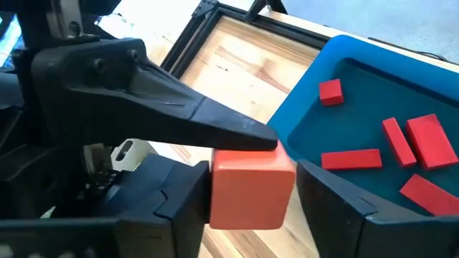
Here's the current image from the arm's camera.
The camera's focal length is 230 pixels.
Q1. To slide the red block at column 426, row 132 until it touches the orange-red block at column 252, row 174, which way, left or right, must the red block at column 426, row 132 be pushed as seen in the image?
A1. Left

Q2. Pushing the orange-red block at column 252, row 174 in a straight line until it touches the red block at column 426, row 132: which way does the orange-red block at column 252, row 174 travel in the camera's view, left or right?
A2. Right

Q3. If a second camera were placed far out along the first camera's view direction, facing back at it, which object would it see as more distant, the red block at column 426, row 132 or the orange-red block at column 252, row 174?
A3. The orange-red block

